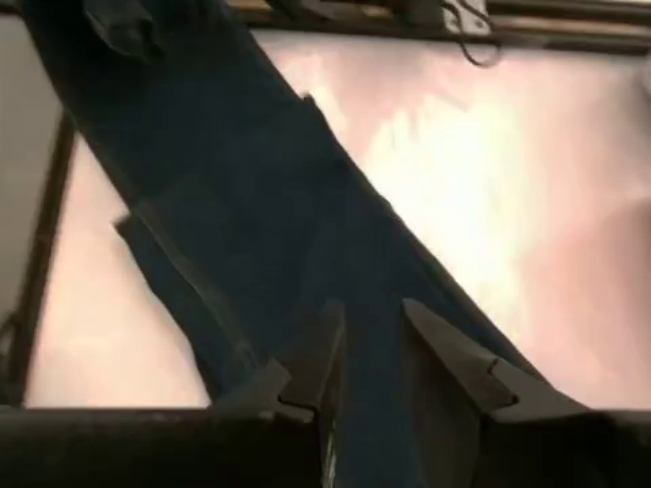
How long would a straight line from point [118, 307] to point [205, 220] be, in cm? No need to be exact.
~11 centimeters

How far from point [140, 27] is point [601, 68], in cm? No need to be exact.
Roughly 52 centimeters in a straight line.

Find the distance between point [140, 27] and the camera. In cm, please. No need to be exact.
Maybe 42 centimeters.

